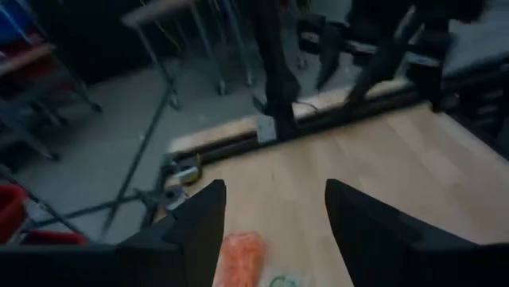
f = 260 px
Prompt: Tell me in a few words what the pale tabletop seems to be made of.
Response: Light-coloured wood

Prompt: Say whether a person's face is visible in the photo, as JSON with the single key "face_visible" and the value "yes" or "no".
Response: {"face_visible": "no"}

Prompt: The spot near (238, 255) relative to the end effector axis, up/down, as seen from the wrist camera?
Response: down 0.273 metres

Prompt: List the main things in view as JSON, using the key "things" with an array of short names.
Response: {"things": ["dark gripper fingers", "pale tabletop", "orange object", "whitish-green object", "dark rail along the table edge", "black robotic equipment", "grey floor", "metal legs in the background"]}

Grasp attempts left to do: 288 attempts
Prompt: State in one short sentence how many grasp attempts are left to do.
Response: There are 288 grasp attempts left to do.

